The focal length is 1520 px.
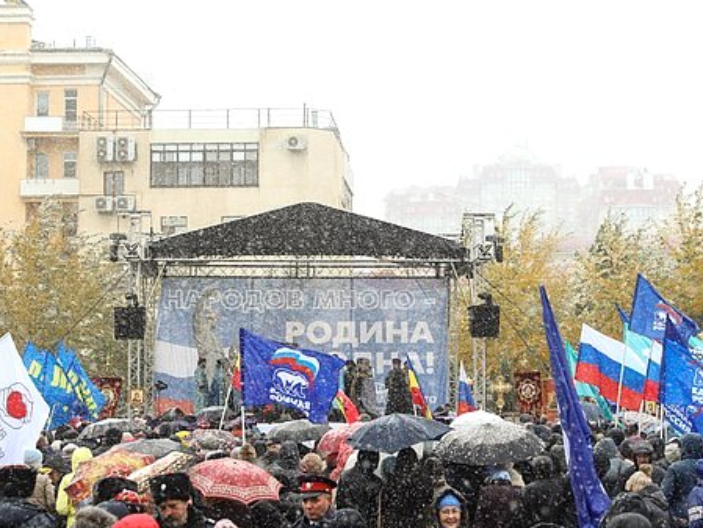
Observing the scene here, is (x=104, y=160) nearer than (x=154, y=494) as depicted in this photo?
No

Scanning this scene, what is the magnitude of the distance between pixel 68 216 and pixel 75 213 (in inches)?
148

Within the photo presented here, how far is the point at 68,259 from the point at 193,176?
14.9 meters

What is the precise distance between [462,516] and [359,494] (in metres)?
2.19

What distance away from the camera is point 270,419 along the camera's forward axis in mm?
23057

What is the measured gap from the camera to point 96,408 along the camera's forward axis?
23.7 metres

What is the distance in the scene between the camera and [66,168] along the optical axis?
63845mm

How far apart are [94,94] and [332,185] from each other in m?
10.6

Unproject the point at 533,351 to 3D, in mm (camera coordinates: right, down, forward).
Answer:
(5237, 2531, 43577)

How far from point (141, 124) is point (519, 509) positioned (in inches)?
2336

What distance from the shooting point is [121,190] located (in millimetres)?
62000

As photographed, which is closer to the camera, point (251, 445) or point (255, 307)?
point (251, 445)

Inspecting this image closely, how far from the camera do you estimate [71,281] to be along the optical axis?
154 feet

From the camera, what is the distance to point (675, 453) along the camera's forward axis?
12.7 meters

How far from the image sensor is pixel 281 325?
30387 mm

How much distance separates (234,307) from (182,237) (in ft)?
10.2

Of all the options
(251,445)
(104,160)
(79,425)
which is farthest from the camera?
(104,160)

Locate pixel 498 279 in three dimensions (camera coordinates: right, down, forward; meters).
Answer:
(4.50, 0.48, 46.21)

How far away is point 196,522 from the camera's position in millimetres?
8073

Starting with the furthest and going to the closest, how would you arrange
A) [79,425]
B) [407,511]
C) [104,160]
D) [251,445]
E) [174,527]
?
1. [104,160]
2. [79,425]
3. [251,445]
4. [407,511]
5. [174,527]

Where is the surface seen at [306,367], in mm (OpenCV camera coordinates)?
(-525, 1198, 17625)

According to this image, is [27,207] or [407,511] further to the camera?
[27,207]

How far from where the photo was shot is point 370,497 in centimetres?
1028
